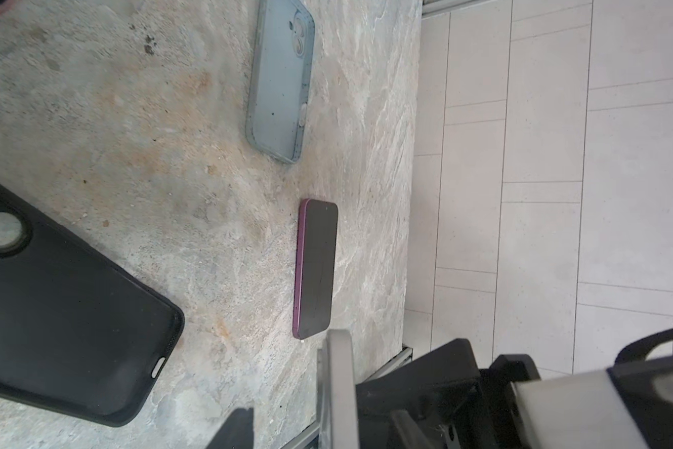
Question: From the fingertips, how far forward (along the gripper axis) is the empty black phone case @ [8, 295]?
1. 15.2 cm 2. 30.9 cm 3. 7.5 cm
Answer: 3

Question: How far laterally do the gripper fingers have to travel to be aligned with the empty black phone case @ [8, 295]?
1. 15.0 cm to the right 2. 15.0 cm to the left
Answer: 2

